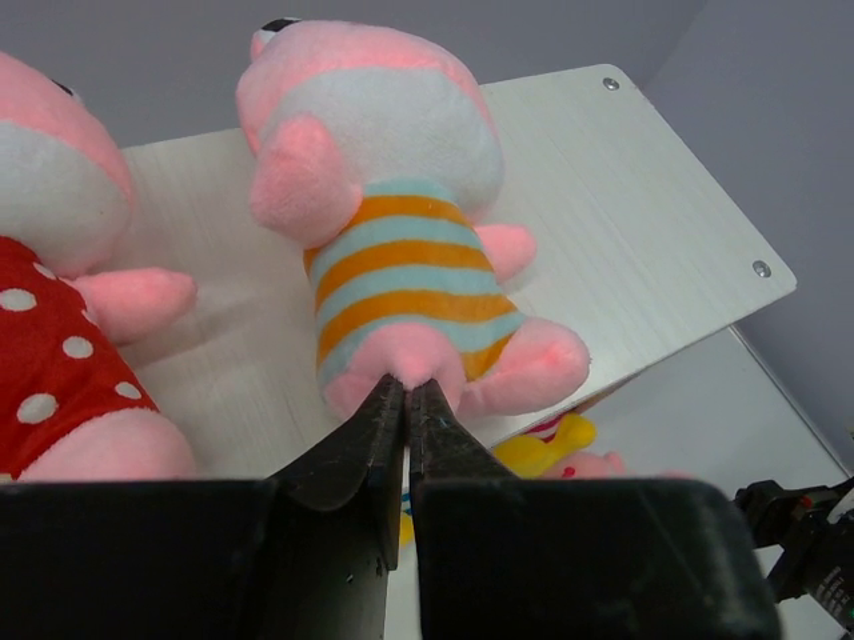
**Give me the range from the camera to the red polka-dot outfit at (67, 376). Tell me briefly.**
Around 14.0 cm.

**Does the red polka-dot outfit at (67, 376) lie on the left-hand or right-hand side of the gripper? Tell me briefly.**
left

**Sideways, where's the polka-dot doll at (78, 416) compared to the fingertips? Tell me briefly.**
8.7 cm left, approximately.

